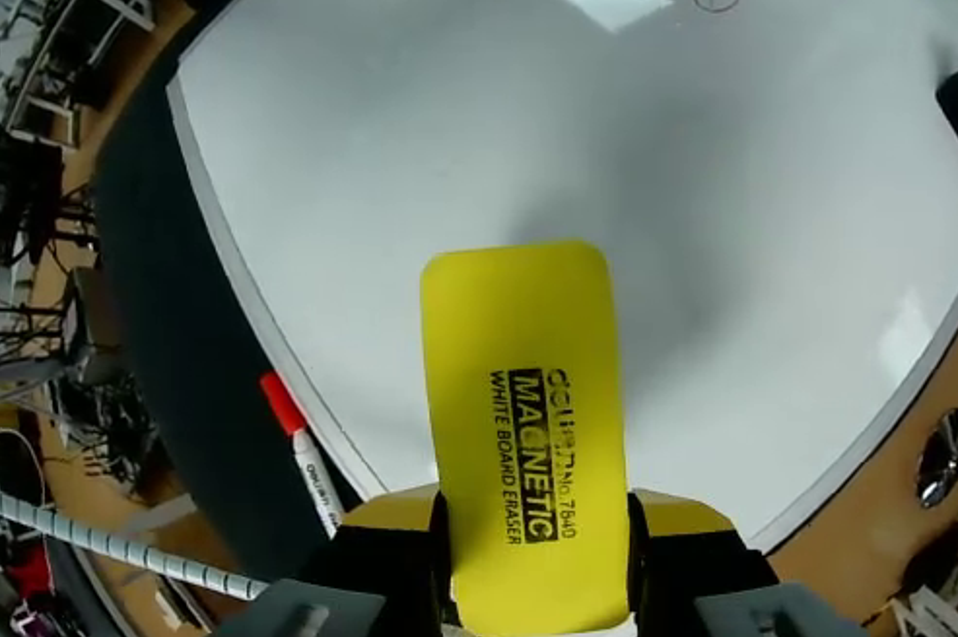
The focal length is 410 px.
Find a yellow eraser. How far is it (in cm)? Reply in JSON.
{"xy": [521, 340], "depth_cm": 9.8}
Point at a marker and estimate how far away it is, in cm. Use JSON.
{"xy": [306, 451], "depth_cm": 19.5}
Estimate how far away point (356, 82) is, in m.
0.198
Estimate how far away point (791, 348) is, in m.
0.181
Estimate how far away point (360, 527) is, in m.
0.079
